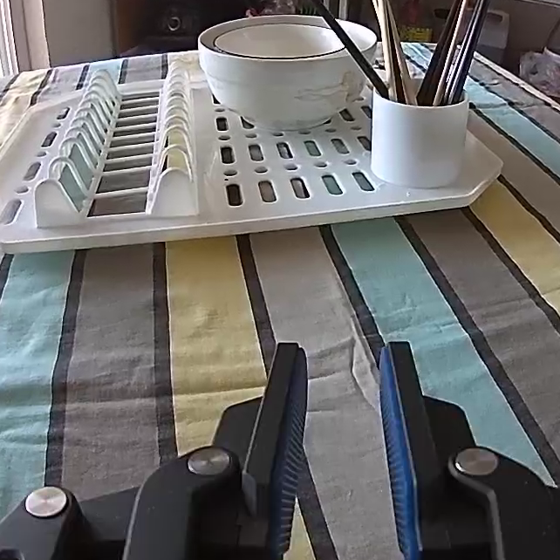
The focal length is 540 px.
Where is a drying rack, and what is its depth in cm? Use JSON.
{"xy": [133, 162], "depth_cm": 39.2}
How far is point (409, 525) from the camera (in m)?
0.069
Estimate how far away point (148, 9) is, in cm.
159.1
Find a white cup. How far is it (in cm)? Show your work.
Pixel: (420, 142)
Opposite edges: (371, 139), (465, 145)
Apparent span = sqrt((465 - 371)**2 + (145 - 139)**2) = 94 px
Actual span ~ 6.5 cm
Distance = focal length * actual span / apparent span = 540 * 6.5 / 94 = 37.3 cm
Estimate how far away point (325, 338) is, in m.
0.261
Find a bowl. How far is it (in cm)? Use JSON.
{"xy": [283, 71], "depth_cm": 39.0}
